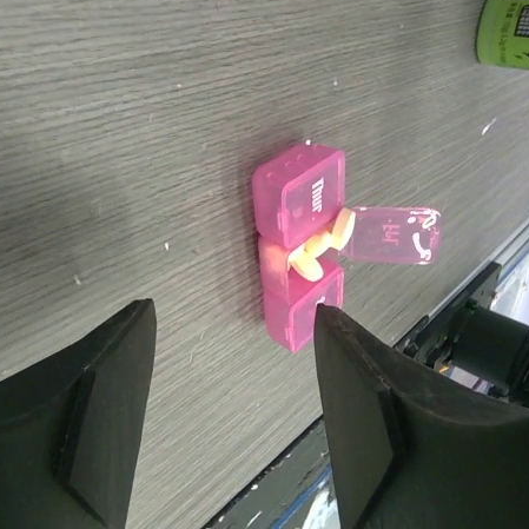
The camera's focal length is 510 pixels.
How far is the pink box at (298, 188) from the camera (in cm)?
20.1
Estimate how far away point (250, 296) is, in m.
0.225
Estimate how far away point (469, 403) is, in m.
0.072
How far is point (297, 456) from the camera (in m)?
0.328
